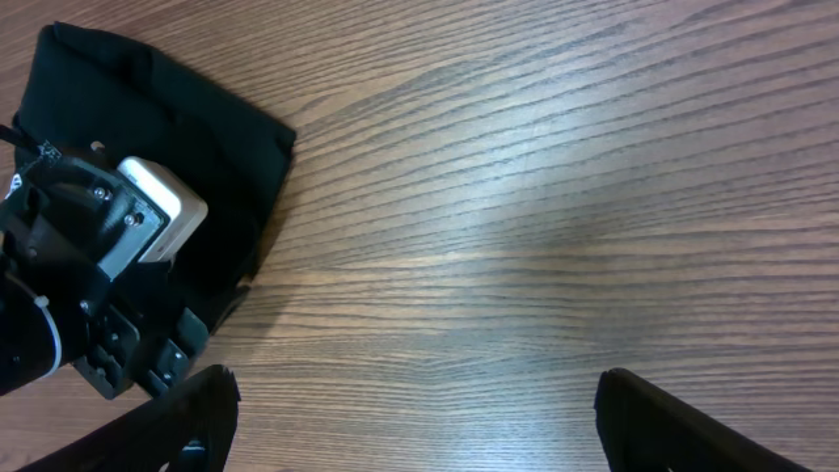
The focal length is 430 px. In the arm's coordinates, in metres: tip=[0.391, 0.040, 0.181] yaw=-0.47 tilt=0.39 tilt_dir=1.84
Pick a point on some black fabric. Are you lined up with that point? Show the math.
Black fabric: at (112, 93)
Going straight down, the gripper lands at: (496, 248)
Error right in the picture ≈ -0.290 m
Error up in the picture ≈ 0.108 m
Picture right, in the arm's axes = (cos(yaw), sin(yaw)) = (cos(-0.47), sin(-0.47)) = (0.892, -0.453)
Picture up, in the arm's axes = (-sin(yaw), cos(yaw)) = (0.453, 0.892)
Move = error right × picture right + error up × picture up = -0.290 × (0.892, -0.453) + 0.108 × (0.453, 0.892) = (-0.210, 0.228) m
New position = tip + move = (0.391, 0.040) + (-0.210, 0.228) = (0.181, 0.268) m
Length of the move = √((-0.210)² + 0.228²) = 0.310 m
Lined up (within 0.02 m)? 0.310 ≥ 0.02, so no
